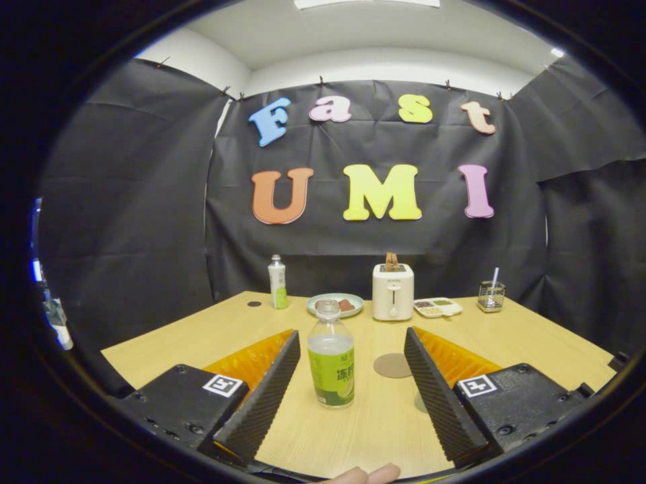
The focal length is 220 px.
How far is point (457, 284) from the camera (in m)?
0.886
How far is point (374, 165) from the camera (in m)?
0.931
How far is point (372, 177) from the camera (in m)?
0.929
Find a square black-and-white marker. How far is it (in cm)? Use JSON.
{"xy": [223, 385], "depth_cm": 5.5}
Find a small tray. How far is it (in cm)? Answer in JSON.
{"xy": [435, 306], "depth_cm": 66.7}
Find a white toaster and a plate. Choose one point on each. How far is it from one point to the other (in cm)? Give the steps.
White toaster: at (393, 283), depth ≈ 59.3 cm
Plate: at (351, 298), depth ≈ 80.6 cm
Gap across the image ≈ 16.2 cm
Depth gap = 80.6 - 59.3 = 21.3 cm
Distance = √(gap across the image² + depth gap²) = √(16.2² + 21.3²) = 26.8 cm
